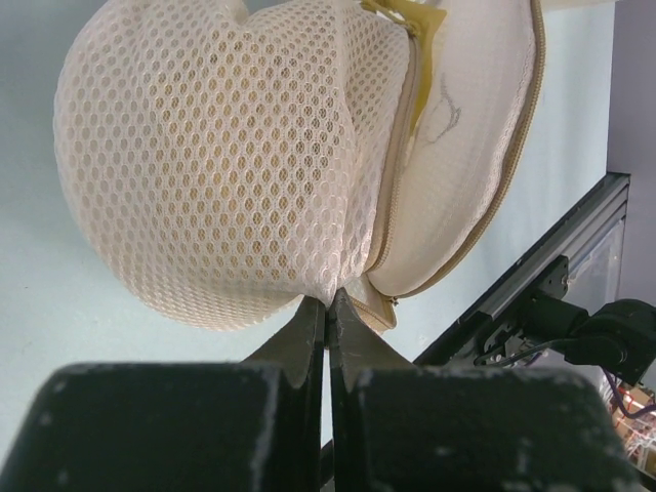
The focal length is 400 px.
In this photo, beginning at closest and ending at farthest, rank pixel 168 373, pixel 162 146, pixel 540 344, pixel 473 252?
pixel 168 373
pixel 162 146
pixel 473 252
pixel 540 344

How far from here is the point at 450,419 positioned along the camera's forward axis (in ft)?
0.104

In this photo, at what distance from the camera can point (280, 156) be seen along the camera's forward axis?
11.8cm

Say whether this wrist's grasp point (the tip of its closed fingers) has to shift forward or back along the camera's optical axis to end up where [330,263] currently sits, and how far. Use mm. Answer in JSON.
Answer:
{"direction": "back", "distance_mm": 30}

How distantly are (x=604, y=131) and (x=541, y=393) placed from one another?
0.647 m

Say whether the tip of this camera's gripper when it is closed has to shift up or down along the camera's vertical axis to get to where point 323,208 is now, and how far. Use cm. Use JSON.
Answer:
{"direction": "up", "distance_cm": 3.0}

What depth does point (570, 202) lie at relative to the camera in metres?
0.538

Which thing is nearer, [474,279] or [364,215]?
[364,215]

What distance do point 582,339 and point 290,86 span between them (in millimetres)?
456

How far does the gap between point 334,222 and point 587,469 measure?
0.094 m

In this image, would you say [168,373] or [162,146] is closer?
[168,373]

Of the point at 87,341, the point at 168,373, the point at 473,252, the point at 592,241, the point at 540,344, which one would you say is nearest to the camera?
the point at 168,373

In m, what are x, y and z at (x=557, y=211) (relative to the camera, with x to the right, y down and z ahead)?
(0.296, -0.049, 0.522)

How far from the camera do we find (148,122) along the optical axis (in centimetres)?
11.7

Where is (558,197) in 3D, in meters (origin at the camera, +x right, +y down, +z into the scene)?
(0.292, -0.067, 0.512)

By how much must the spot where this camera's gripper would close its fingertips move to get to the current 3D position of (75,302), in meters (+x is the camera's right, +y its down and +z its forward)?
(-0.132, 0.010, 0.058)

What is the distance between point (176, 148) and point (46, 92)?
110 mm

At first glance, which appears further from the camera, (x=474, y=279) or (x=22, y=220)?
(x=474, y=279)

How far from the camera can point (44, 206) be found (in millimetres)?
188

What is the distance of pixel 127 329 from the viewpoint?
22.7 cm

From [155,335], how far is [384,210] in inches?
6.97

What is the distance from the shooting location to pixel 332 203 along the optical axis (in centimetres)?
11.9

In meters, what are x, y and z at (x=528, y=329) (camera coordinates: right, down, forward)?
(0.250, 0.102, 0.505)

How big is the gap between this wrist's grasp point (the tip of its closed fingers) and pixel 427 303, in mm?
270

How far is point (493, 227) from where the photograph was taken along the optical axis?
435 millimetres

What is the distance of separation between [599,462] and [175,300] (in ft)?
0.426

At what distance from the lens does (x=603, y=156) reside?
56.4cm
